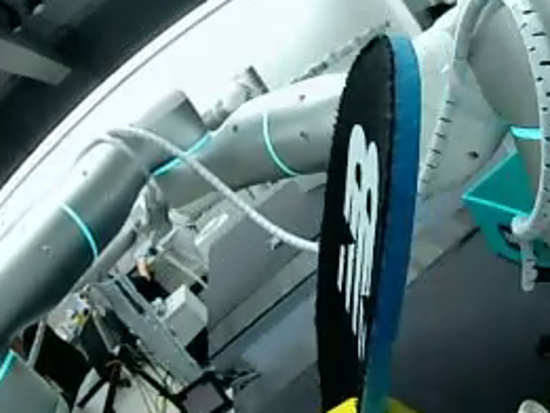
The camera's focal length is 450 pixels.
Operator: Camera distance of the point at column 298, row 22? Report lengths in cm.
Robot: 456.9 cm
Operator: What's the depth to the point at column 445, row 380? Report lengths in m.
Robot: 0.604 m
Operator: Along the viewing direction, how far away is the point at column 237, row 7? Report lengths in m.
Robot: 4.521 m
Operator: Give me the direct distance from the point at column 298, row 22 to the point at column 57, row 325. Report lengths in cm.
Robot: 457.9 cm
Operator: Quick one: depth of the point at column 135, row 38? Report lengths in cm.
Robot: 449.5 cm
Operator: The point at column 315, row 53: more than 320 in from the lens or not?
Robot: no
